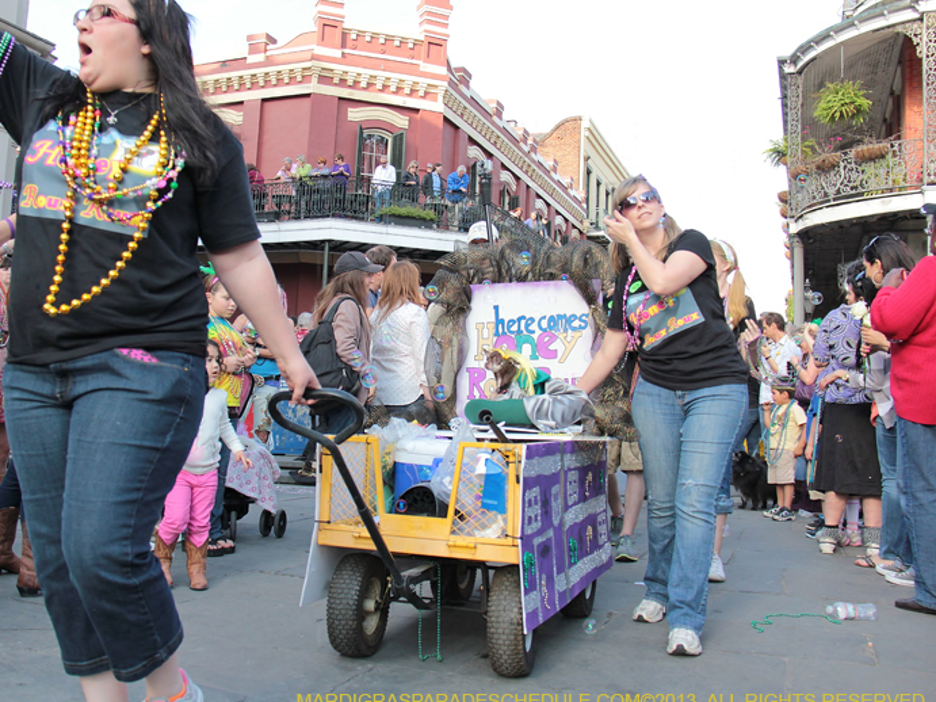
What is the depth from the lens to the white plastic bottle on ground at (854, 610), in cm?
400.8
